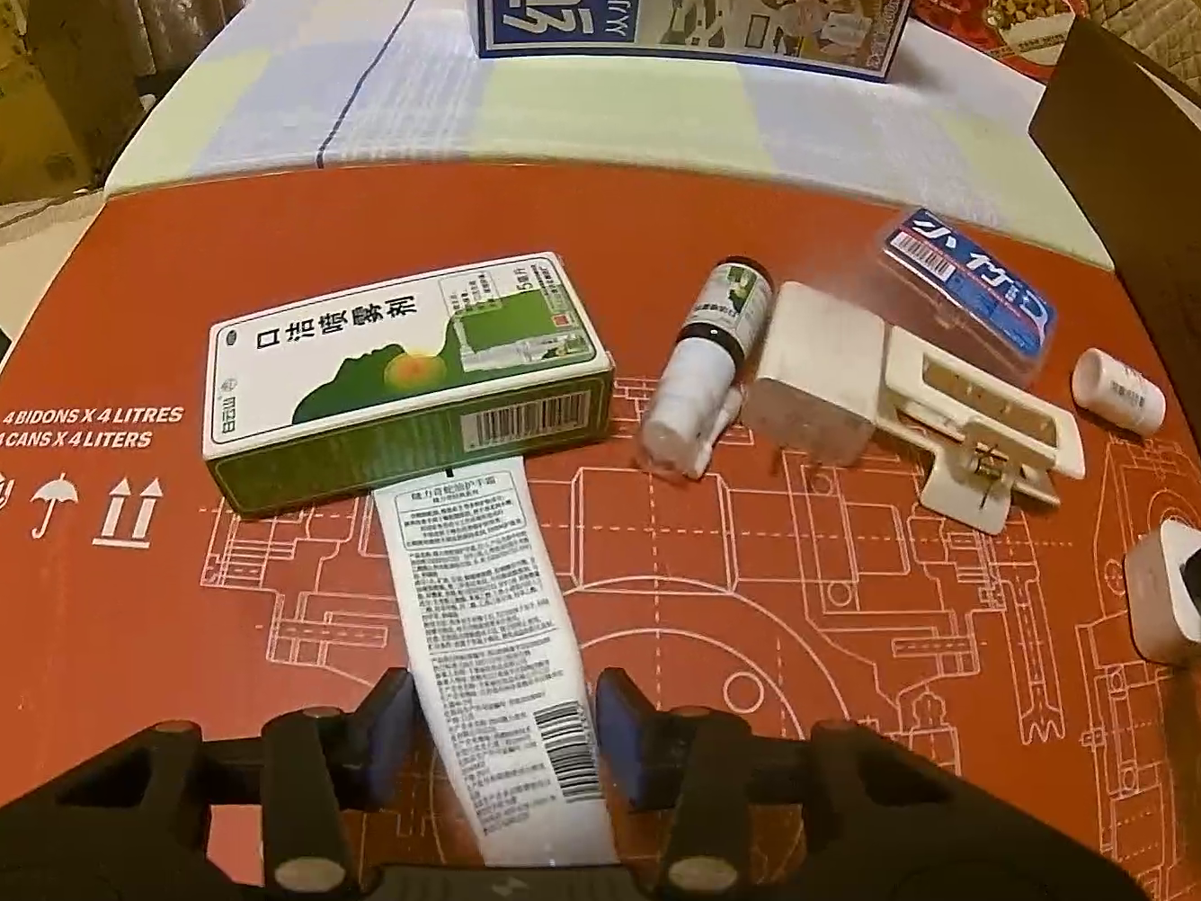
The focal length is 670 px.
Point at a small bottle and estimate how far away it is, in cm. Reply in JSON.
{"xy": [694, 405], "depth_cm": 18.8}
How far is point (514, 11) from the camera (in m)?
0.296
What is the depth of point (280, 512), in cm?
19.4
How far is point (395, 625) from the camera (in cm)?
17.8
